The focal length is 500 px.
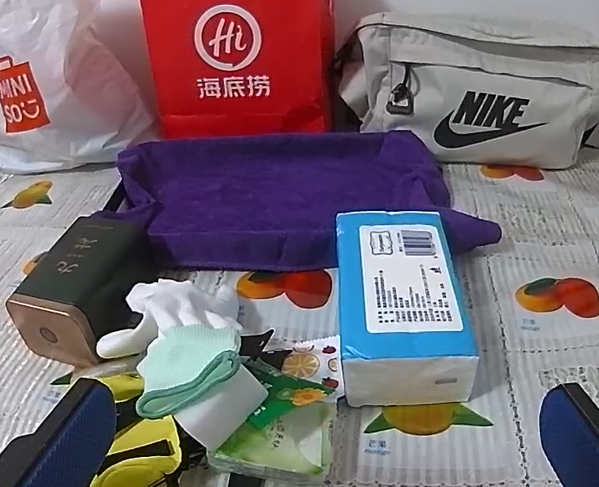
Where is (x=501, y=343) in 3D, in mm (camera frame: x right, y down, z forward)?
(160, 81, 371)

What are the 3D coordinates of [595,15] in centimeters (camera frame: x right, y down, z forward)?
(44.0, -34.4, 59.8)

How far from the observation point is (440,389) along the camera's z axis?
0.32 meters

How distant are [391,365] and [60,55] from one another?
0.51m

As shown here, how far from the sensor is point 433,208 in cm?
46.6

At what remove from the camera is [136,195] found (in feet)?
1.78

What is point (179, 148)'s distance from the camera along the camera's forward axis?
0.61 meters

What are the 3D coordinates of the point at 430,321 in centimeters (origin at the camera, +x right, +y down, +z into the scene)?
(8.6, 5.2, 31.9)

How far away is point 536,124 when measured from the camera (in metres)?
0.56

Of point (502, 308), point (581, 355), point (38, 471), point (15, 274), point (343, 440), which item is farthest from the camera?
point (15, 274)

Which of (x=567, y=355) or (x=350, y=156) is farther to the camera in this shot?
(x=350, y=156)

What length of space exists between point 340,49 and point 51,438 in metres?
0.67

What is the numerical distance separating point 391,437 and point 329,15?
1.676ft

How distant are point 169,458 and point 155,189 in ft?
1.23

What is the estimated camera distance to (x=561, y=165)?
59.1cm

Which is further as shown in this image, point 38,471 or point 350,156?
point 350,156

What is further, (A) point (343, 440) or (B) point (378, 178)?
(B) point (378, 178)

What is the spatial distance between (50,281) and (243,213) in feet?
0.74

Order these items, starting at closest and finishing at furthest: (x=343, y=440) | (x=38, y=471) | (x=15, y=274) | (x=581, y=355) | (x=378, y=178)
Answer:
(x=38, y=471), (x=343, y=440), (x=581, y=355), (x=15, y=274), (x=378, y=178)

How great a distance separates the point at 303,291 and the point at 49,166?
1.435 ft

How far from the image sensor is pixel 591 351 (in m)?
0.35

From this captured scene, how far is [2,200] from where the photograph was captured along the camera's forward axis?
0.61m

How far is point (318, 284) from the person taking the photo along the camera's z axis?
44.2cm
